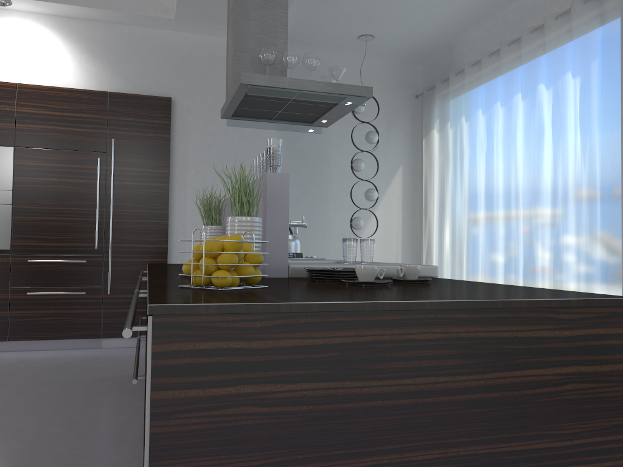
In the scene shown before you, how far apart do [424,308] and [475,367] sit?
20cm

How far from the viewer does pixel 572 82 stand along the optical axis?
14.9 ft

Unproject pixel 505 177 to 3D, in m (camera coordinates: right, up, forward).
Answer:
(1.94, 0.56, 5.38)

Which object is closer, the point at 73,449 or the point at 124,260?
the point at 73,449

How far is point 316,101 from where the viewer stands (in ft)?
12.6

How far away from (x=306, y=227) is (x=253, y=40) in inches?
61.2

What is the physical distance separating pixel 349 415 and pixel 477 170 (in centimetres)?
514

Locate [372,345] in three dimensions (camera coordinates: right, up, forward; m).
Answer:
(0.14, -0.26, 1.23)

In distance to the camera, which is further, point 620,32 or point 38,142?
point 38,142

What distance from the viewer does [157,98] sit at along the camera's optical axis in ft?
17.7

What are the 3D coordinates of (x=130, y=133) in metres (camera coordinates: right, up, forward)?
(-1.78, 0.99, 5.31)

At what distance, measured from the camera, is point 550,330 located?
138 cm

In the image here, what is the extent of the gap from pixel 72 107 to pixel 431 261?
444 centimetres

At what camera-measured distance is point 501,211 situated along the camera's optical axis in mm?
5423

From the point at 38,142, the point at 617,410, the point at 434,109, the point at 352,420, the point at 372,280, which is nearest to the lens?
the point at 352,420

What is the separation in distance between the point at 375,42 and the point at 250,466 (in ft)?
20.1

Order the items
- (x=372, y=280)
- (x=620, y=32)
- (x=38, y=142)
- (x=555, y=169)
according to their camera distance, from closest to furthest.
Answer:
(x=372, y=280), (x=620, y=32), (x=555, y=169), (x=38, y=142)

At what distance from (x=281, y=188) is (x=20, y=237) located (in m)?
3.74

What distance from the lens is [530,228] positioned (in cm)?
502

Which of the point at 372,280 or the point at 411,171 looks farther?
the point at 411,171

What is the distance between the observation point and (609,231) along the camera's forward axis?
415cm

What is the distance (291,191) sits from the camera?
6.73 metres

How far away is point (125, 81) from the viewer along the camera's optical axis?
537cm
